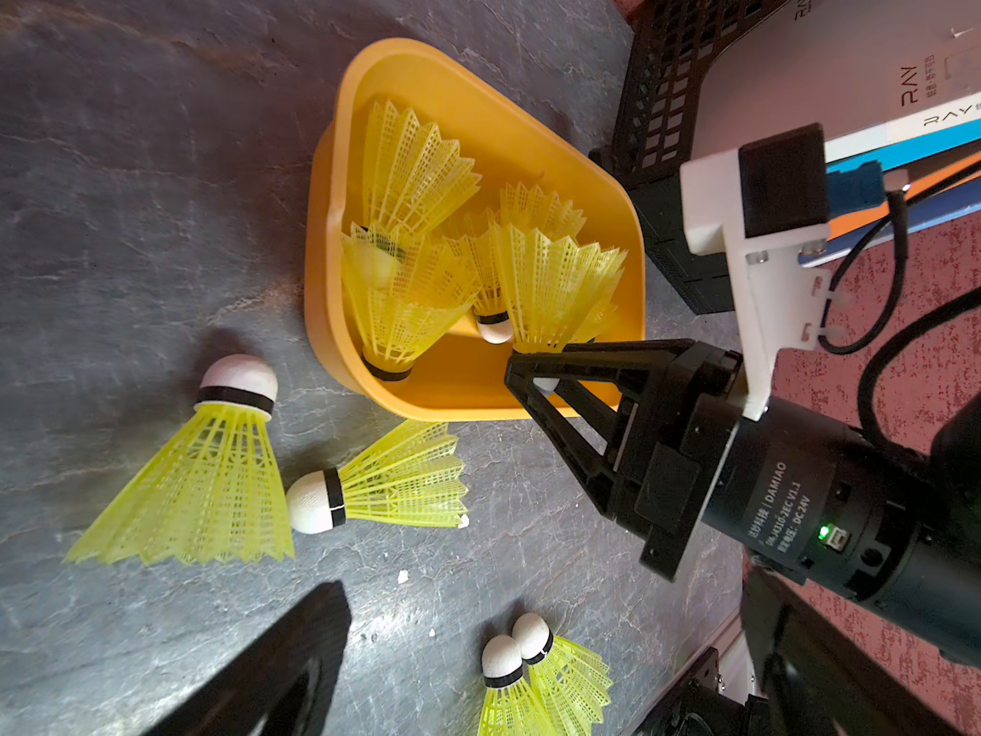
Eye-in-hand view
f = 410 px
What is the up/down distance the TCP must travel in the tool frame to align with the yellow-green shuttlecock at (419, 175)? In cm, please.
=> According to the wrist camera, the yellow-green shuttlecock at (419, 175) sits relative to the claw's center line at 7.4 cm up.
Looking at the image, is the yellow-green shuttlecock at (419, 175) situated on the gripper's left or right?
=> Relative to the gripper, the yellow-green shuttlecock at (419, 175) is on the left.
Teleop check — nudging the hand 6.8 cm forward, would it still be short of the yellow-green shuttlecock at (419, 175)? Return a boolean.
=> True
